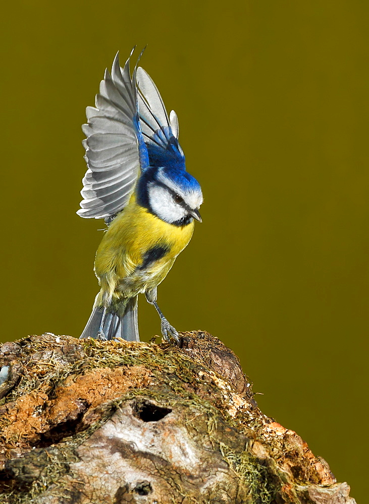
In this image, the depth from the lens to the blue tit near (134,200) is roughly 34 cm.
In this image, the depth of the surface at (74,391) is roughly 25 cm.
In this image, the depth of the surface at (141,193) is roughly 33 cm.
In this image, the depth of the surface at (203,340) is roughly 30 cm.
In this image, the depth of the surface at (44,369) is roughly 26 cm.
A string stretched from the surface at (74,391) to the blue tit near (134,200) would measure 10 cm.
